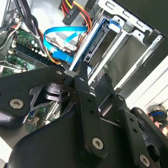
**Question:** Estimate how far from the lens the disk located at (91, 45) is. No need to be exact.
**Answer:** 212 mm

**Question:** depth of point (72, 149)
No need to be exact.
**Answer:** 63 mm

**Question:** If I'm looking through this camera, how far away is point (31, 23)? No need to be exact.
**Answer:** 259 mm

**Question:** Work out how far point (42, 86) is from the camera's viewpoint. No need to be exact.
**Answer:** 91 mm

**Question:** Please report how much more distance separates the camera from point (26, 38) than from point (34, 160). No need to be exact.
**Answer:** 288 mm

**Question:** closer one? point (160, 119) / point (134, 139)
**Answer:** Point (134, 139)

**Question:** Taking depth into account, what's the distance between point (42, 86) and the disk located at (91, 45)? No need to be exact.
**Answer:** 140 mm

